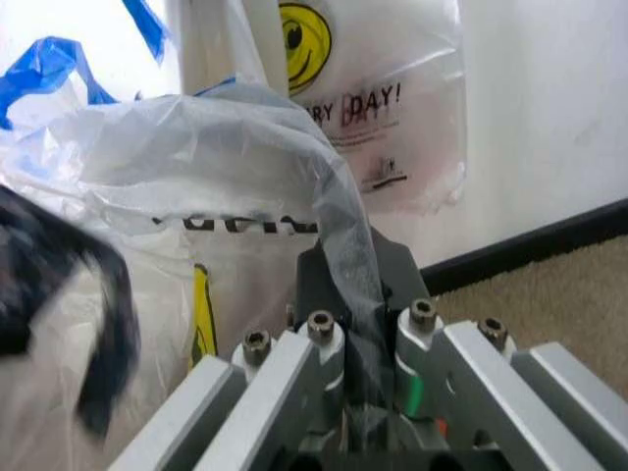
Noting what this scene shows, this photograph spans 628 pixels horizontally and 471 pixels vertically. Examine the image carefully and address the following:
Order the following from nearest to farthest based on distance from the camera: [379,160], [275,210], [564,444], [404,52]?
[564,444] < [275,210] < [404,52] < [379,160]

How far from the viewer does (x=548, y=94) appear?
1.217 ft

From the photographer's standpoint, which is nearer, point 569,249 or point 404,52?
point 404,52

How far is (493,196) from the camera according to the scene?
435 mm

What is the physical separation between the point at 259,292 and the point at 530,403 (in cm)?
11.1

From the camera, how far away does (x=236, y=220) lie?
144 millimetres

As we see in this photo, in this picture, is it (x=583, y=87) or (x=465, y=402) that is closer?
(x=465, y=402)

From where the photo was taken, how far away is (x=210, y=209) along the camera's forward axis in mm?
142

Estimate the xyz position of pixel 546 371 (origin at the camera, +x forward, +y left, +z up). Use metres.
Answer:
(0.069, -0.052, -0.022)

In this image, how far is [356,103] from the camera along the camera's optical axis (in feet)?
1.05

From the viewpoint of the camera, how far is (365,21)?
282 mm

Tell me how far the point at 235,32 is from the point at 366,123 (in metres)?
0.15

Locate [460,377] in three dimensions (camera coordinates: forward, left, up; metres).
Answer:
(0.074, -0.035, -0.024)

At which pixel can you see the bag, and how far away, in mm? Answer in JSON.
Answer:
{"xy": [226, 147], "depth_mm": 135}

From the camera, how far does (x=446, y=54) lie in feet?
0.94

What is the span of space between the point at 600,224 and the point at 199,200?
22.27 inches

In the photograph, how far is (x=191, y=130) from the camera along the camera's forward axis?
13.8cm

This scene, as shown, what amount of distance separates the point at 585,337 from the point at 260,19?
484mm
